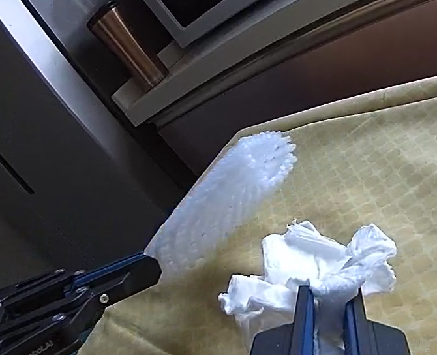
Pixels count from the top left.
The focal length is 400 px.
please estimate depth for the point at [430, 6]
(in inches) 16.5
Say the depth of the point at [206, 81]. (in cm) 68.7
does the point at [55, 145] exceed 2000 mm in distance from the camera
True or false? false
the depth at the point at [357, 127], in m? 0.304
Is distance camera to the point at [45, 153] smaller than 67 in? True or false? true
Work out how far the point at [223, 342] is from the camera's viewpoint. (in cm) 23.5
